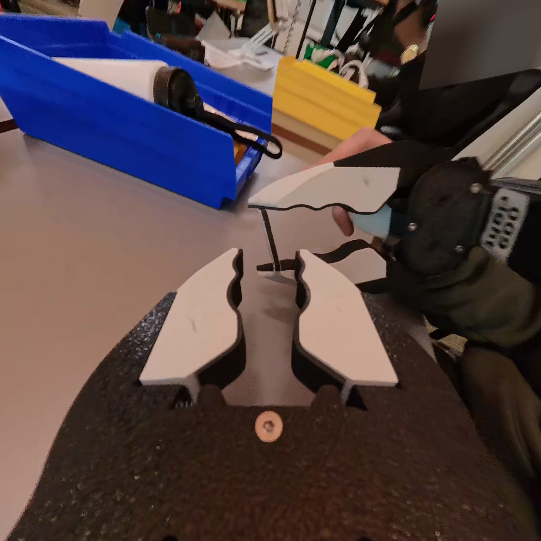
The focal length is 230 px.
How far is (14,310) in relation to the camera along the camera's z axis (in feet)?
0.555

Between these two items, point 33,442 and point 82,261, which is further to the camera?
point 82,261

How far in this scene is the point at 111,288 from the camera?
7.93 inches

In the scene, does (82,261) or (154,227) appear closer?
(82,261)

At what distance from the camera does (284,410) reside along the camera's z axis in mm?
52

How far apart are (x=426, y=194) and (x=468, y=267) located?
159mm

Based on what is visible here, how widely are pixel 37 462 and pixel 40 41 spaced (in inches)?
17.33

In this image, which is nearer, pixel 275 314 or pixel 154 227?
pixel 275 314

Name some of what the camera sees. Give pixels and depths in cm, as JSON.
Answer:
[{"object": "blue bin", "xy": [117, 122], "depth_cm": 24.6}, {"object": "white roll", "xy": [117, 73], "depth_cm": 23.0}, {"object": "card", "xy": [270, 237], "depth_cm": 14.8}, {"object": "grey table", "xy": [88, 234], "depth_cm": 22.8}, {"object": "yellow bin", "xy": [322, 96], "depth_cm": 57.7}]

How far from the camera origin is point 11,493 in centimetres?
11.9

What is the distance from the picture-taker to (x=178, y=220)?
27.7cm

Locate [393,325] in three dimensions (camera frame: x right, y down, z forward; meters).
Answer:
(0.042, 0.019, 0.078)

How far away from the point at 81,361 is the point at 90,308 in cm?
4.4

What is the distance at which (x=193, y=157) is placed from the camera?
0.842 feet

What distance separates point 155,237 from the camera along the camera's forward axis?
0.823ft

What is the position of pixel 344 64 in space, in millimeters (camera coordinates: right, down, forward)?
(288, -803, 884)

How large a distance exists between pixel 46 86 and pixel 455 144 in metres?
1.171

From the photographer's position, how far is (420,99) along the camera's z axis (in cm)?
82.1
